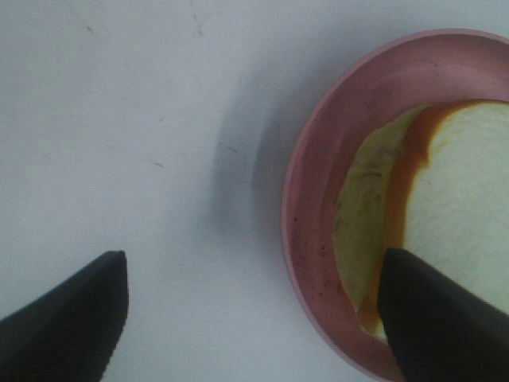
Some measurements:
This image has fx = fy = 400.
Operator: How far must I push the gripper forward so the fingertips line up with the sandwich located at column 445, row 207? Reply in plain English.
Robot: About 0.089 m along the axis.
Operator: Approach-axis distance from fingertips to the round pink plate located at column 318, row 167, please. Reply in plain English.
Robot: 0.131 m more.
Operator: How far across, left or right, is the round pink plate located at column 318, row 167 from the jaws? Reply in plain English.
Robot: Close to 0.043 m to the right.
